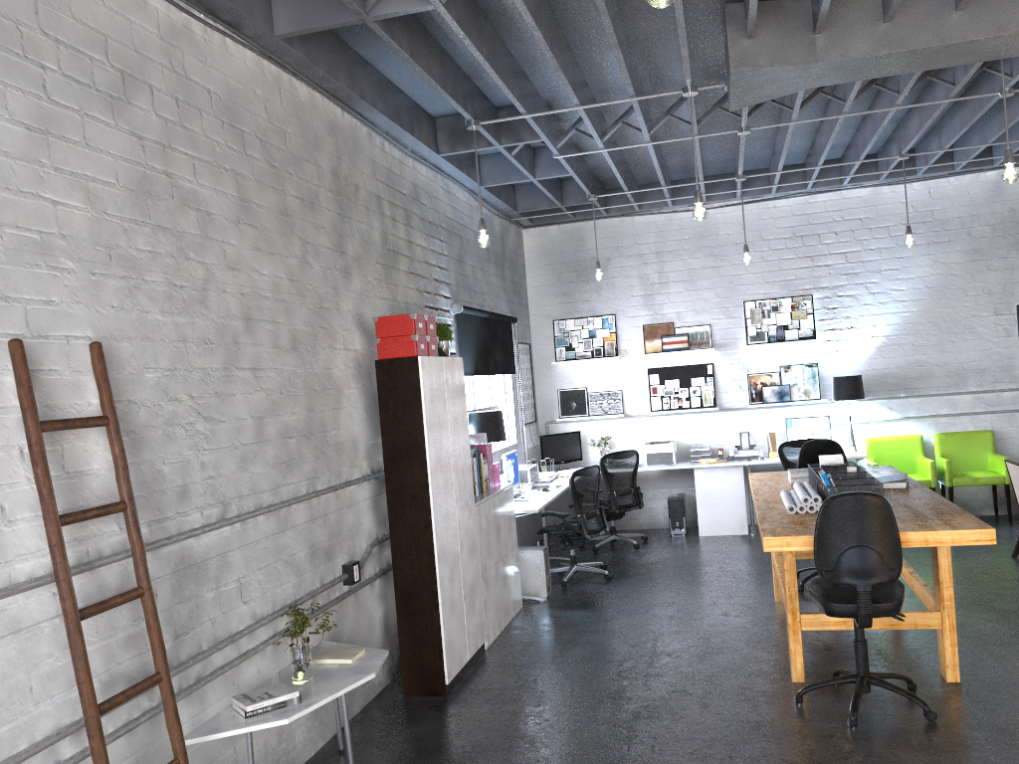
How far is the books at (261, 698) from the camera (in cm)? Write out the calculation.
Edges: (233, 708), (299, 690)
Physical size ~ 29.6 cm
Size in pixels = sqrt((299 - 233)**2 + (708 - 690)**2) = 68 px
Focal length ~ 880 px
Distance = focal length * physical size / size in pixels = 880 * 29.6 / 68 = 383.1 cm
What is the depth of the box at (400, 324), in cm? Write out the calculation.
Edges: (375, 327), (425, 324)
Physical size ~ 30.4 cm
Size in pixels = sqrt((425 - 375)**2 + (327 - 324)**2) = 50 px
Distance = focal length * physical size / size in pixels = 880 * 30.4 / 50 = 535.0 cm
